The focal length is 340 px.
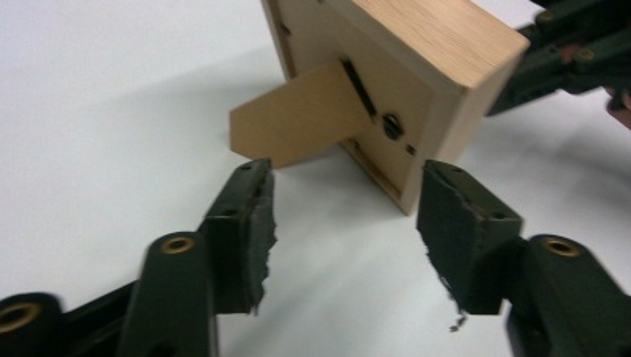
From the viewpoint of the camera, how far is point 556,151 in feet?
0.861

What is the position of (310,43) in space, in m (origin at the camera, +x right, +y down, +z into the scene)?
(-0.002, -0.068, 0.168)

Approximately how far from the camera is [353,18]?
0.364ft

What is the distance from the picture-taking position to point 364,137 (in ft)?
0.608

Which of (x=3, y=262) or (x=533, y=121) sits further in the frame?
(x=533, y=121)

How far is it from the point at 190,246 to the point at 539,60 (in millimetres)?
163

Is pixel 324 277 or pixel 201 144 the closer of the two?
pixel 324 277

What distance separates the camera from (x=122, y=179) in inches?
6.90

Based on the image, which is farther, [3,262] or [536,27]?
[536,27]

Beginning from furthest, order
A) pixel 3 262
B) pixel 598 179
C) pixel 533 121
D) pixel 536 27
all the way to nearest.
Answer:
pixel 533 121
pixel 598 179
pixel 536 27
pixel 3 262

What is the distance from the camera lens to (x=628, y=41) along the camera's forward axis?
14.2cm

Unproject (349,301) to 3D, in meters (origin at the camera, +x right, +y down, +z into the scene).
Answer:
(0.016, 0.058, 0.162)

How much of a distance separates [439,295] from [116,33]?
0.271 metres

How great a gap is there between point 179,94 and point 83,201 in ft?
0.289

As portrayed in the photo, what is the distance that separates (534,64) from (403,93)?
0.070 m

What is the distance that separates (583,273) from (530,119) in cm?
26.4

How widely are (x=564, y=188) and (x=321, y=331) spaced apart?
0.204m

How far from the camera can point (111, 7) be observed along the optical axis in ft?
0.839

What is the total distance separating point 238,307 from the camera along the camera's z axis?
7.6cm

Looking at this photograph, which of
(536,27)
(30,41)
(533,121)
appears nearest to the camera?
(536,27)

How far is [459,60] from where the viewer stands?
3.64 inches

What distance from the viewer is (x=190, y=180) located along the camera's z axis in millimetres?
182

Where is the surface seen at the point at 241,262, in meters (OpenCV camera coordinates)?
(-0.016, 0.018, 0.074)
